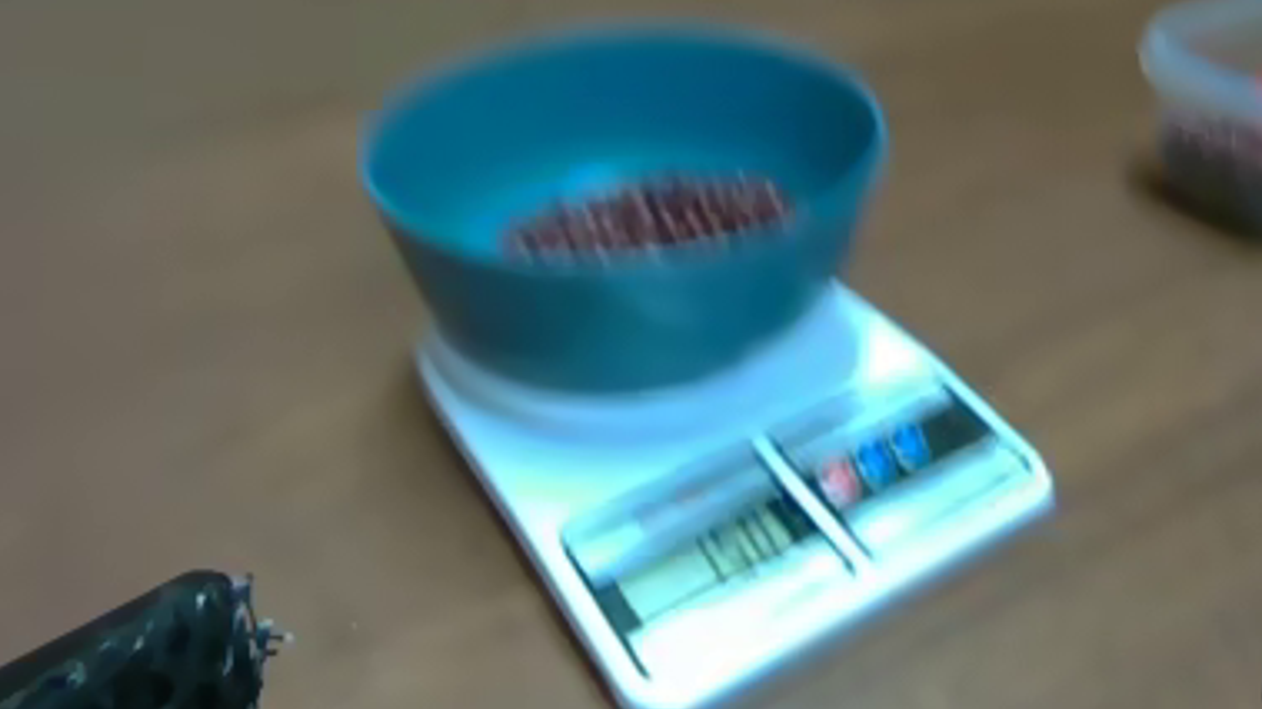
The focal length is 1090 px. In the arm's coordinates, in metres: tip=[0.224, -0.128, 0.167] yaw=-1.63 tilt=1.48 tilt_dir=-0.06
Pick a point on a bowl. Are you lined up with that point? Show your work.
Bowl: at (624, 284)
Spot straight below the gripper: below the picture
Gap right in the picture ≈ -0.042 m
Gap up in the picture ≈ 0.178 m
Picture right, in the arm's axes = (cos(yaw), sin(yaw)) = (cos(-1.63), sin(-1.63)) = (-0.059, -0.998)
Picture up, in the arm's axes = (-sin(yaw), cos(yaw)) = (0.998, -0.059)
Move = gap right * picture right + gap up * picture up = -0.042 * (-0.059, -0.998) + 0.178 * (0.998, -0.059) = (0.180, 0.031) m
Goal = tip + move = (0.224, -0.128) + (0.180, 0.031) = (0.404, -0.097) m
Distance to move = sqrt(0.180^2 + 0.031^2) = 0.183 m
Lined up (within 0.02 m)? 0.183 >= 0.02, so no
